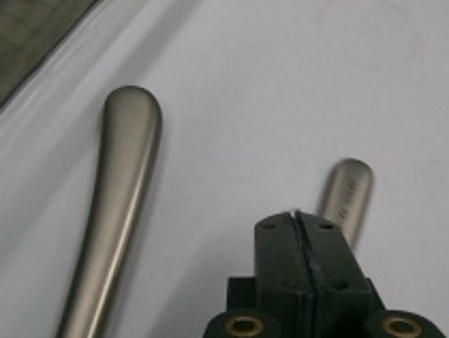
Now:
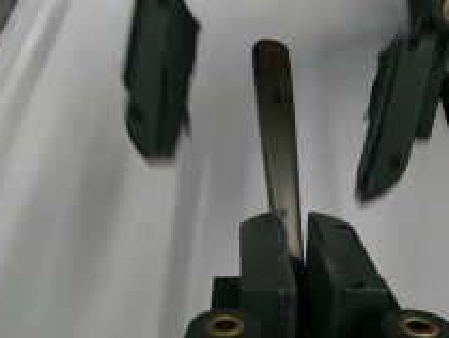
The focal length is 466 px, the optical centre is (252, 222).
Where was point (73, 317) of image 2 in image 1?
[308, 61]
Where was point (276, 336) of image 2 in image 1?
on the gripper
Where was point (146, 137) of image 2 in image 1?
moved
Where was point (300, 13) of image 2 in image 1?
out of view
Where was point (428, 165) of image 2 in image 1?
out of view
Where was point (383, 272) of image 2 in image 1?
out of view
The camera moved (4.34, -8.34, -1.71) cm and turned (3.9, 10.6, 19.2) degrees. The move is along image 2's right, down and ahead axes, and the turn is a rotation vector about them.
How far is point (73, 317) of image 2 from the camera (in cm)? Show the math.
Match in image 1: (308, 61)
Lens distortion: small
Without the rotation = (308, 61) rotated by (-3.9, -10.6, -19.2) degrees = (173, 100)
Parallax in y = 100 - 317 = -217 px
Pixels from centre = 100 - 222 = -122 px
Depth = (focal length * move down - pixels from centre * move ahead) / parallax = (466 * (-8.34) - (-122) * (-1.71)) / (-217) = (-3886.44 - 208.62) / (-217) = -4095.06 / (-217) = 18.9 cm
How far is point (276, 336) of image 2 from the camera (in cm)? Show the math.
Match in image 1: it moves with the camera, so can't triangulate
Depth ≈ 7.5 cm
